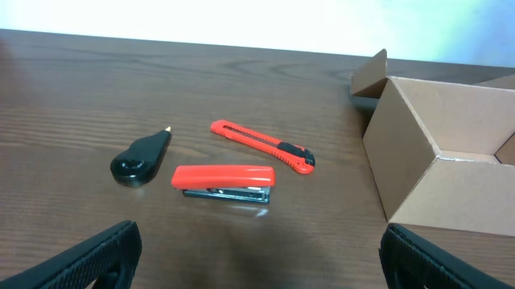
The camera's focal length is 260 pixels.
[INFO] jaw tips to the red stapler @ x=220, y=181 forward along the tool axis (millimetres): 143
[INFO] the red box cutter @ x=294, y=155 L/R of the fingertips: right
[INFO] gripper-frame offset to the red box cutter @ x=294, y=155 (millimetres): 42 right, 79 down, 211 forward
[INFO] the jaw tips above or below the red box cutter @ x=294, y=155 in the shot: below
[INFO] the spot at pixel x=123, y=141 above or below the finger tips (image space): above
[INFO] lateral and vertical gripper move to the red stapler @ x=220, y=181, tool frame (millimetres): 38 left, 73 down
